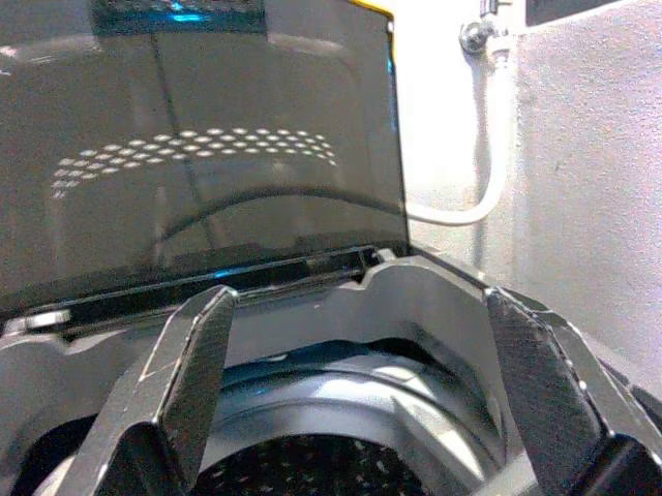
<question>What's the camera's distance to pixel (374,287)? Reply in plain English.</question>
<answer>Pixel (374,287) appears at a camera distance of 470 millimetres.</answer>
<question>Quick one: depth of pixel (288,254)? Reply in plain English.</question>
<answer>As far as I can tell, pixel (288,254) is 480 millimetres from the camera.</answer>
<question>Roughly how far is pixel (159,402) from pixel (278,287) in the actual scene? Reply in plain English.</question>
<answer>As the crow flies, pixel (159,402) to pixel (278,287) is 393 millimetres.</answer>
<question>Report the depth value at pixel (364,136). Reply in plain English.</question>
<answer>The camera is separated from pixel (364,136) by 467 millimetres.</answer>
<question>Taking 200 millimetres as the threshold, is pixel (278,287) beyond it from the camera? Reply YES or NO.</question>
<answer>YES</answer>
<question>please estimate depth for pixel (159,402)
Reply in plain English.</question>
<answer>Pixel (159,402) appears at a camera distance of 69 millimetres.</answer>
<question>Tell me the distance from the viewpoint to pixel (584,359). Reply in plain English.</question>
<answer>Relative to the camera, pixel (584,359) sits at a depth of 79 millimetres.</answer>
